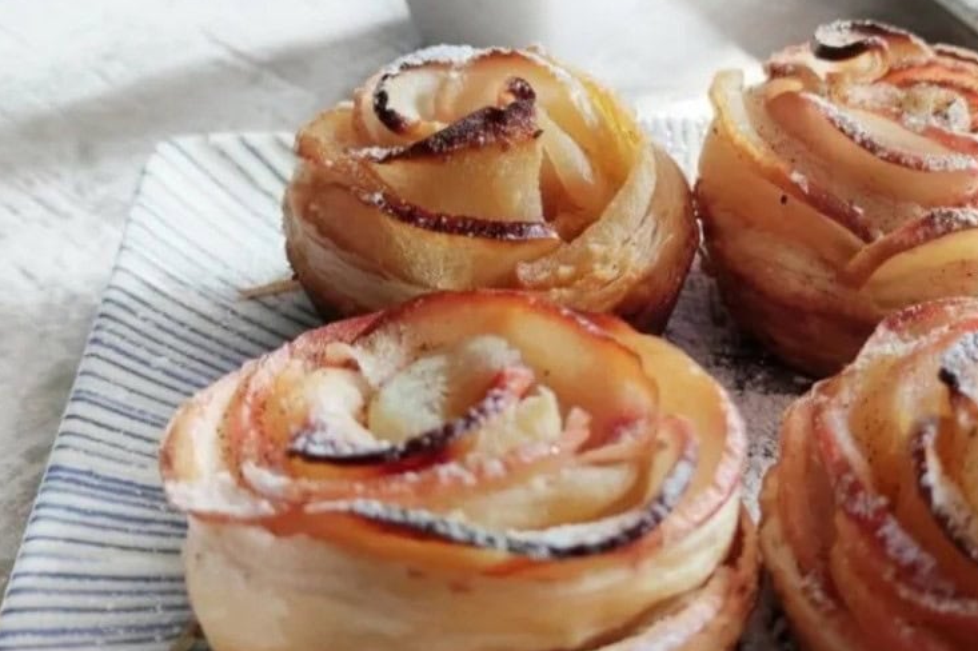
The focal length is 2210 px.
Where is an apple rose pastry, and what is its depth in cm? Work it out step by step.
Position in the image: (468, 551)
Endpoints: (171, 498), (753, 584)
Apparent size = √((753 - 171)² + (584 - 498)²) = 588 px
True size ≈ 8.2 cm
Distance from the camera = focal length × true size / apparent size = 2210 × 8.2 / 588 = 30.8 cm
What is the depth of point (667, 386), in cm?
33.4
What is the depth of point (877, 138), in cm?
38.7
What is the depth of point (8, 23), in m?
0.506
